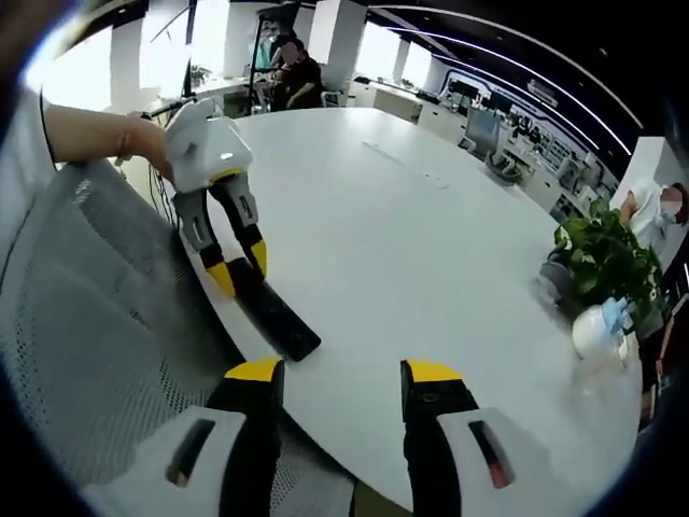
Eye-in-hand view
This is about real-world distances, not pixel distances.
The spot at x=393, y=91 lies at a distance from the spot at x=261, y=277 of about 3.450 metres.
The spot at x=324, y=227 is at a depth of 0.359 metres.
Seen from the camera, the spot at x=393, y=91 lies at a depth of 2.563 metres.
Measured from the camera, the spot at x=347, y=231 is 0.363 metres away.
